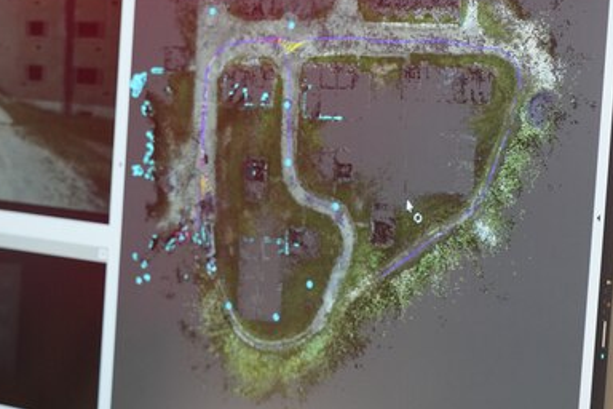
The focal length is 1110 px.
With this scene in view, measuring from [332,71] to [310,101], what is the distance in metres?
0.02

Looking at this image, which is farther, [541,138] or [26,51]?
[26,51]

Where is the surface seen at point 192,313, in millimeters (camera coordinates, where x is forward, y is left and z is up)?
(596, 62, -59)

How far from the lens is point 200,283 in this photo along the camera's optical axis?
1.95 ft

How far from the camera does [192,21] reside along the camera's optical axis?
1.95 feet

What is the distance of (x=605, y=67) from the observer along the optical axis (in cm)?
52

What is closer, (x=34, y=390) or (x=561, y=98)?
(x=561, y=98)

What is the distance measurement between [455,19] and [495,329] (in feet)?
0.49

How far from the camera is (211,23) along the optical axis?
590 millimetres

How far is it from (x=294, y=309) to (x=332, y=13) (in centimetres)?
15

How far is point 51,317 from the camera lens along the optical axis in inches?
24.9

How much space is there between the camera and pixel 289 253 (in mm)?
578

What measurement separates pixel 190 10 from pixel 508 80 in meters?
0.17

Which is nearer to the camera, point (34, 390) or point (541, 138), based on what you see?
point (541, 138)

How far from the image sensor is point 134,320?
0.61m

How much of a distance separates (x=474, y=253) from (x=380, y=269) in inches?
1.9

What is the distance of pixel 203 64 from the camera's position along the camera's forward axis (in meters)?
0.59

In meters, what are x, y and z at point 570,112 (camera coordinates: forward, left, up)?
(0.53, -0.12, 0.04)

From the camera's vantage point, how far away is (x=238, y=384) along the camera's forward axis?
59cm

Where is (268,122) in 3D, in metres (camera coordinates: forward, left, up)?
(0.58, 0.02, 0.04)

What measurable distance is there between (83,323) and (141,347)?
0.04 meters
